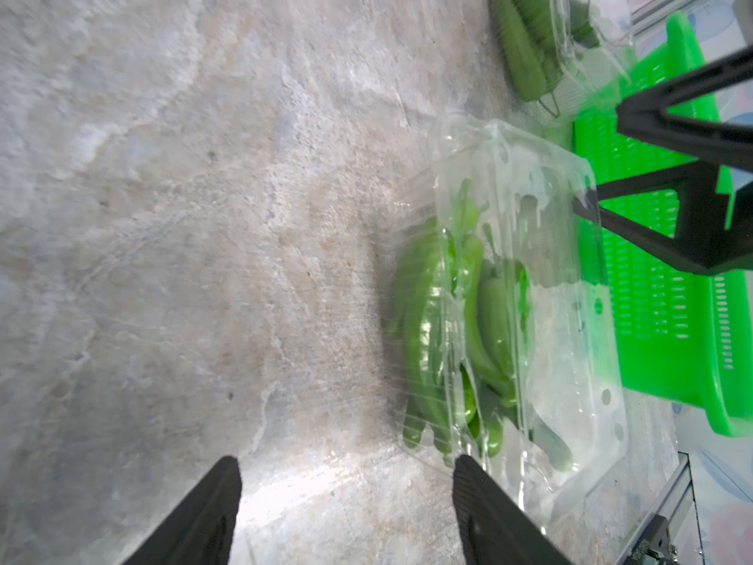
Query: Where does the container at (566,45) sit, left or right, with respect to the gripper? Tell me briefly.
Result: Right!
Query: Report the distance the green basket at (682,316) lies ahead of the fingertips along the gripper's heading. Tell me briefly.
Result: Still 0.150 meters.
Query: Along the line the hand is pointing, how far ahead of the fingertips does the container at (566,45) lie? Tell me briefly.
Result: Looks like 0.255 meters.
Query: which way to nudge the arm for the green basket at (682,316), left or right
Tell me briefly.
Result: Confirmed: right.
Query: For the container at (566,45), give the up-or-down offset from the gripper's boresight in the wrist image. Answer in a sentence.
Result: You need 0.138 meters up.
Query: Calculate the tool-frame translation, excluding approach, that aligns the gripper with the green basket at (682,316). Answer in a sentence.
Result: It's 0.265 meters right and 0.043 meters down in the gripper's frame.
